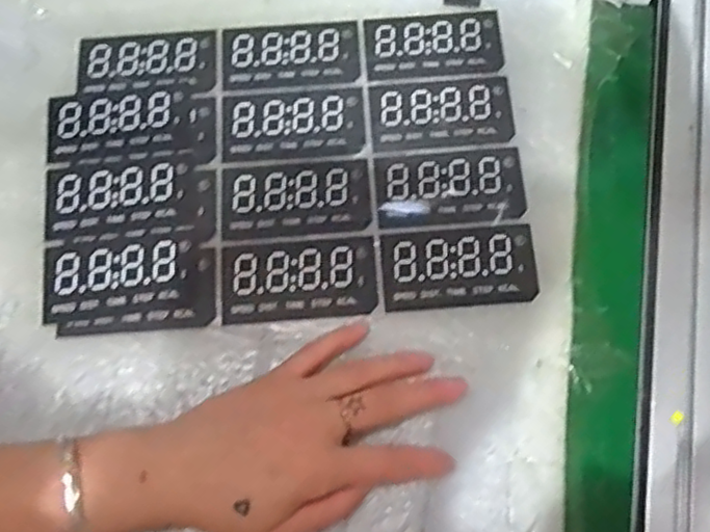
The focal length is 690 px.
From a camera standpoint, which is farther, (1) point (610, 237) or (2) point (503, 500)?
(1) point (610, 237)

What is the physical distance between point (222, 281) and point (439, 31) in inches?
8.70

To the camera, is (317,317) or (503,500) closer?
(503,500)

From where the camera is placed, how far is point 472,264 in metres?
0.411

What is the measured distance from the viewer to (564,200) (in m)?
0.425

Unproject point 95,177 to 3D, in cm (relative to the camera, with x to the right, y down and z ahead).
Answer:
(-16.2, -5.6, 44.3)

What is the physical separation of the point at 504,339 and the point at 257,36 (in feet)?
0.854

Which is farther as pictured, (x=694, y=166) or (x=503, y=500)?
(x=694, y=166)

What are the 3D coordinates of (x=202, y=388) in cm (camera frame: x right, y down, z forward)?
(-8.7, 6.9, 40.0)

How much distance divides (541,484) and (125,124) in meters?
0.336

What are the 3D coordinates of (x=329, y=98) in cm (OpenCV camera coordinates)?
(-1.7, -11.0, 45.5)

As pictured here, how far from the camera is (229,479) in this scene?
0.346 metres

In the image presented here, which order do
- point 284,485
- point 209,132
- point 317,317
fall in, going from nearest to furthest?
point 284,485 → point 317,317 → point 209,132

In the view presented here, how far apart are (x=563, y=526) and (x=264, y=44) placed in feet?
1.155

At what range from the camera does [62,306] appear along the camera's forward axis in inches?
16.43

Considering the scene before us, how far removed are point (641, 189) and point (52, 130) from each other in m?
0.380

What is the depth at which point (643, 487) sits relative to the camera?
0.376 meters

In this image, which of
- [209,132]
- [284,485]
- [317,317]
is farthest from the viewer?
[209,132]

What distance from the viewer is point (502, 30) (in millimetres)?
463

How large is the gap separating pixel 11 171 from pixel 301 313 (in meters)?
0.207

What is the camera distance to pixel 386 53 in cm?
46.3

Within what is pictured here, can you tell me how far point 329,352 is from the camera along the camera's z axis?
1.277 feet

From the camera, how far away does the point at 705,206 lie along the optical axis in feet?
1.392
